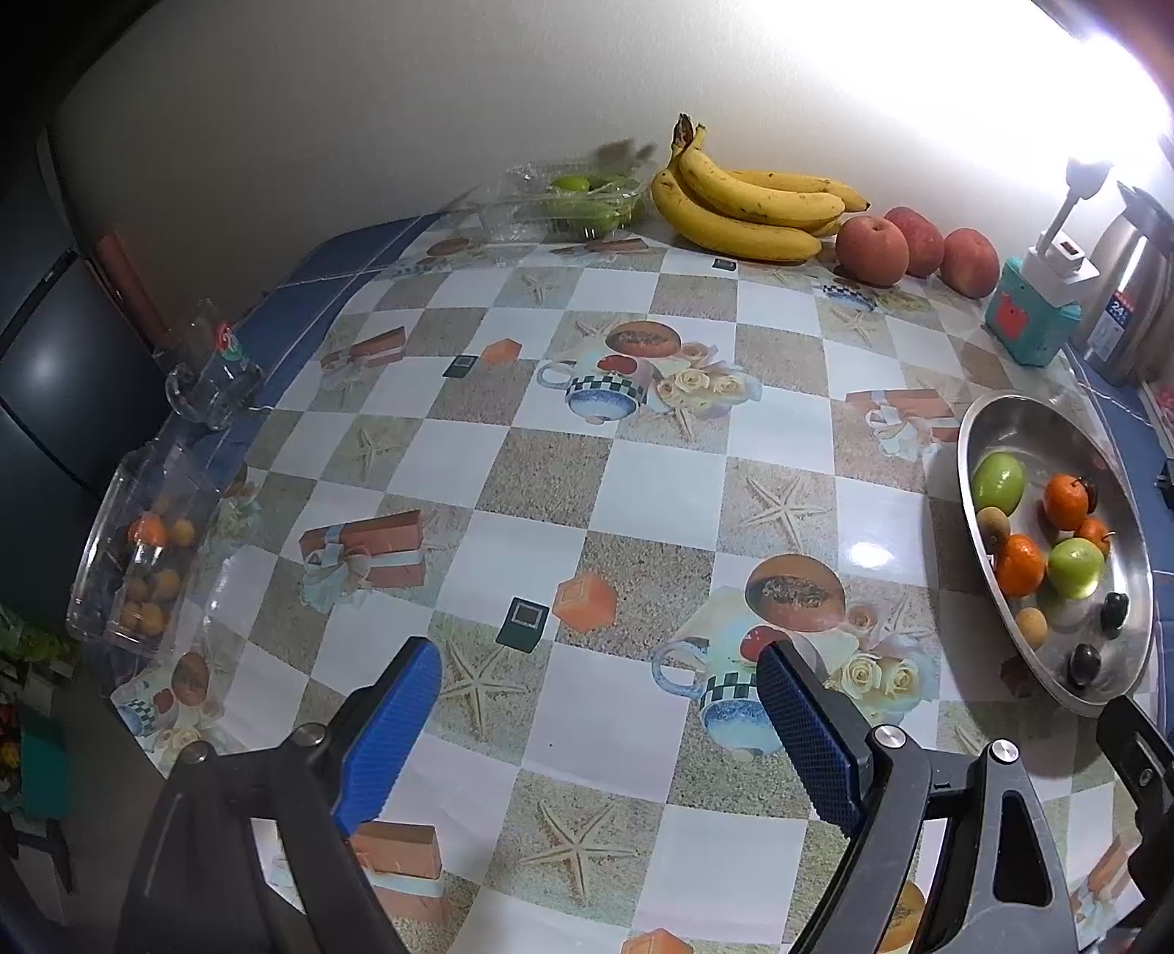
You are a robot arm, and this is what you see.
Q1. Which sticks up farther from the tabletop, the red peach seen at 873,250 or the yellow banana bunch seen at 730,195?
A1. yellow banana bunch

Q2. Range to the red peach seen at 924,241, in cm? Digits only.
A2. 29.8

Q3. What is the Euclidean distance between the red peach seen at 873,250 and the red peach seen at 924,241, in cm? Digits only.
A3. 9.4

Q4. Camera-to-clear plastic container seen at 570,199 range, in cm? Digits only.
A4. 35.5

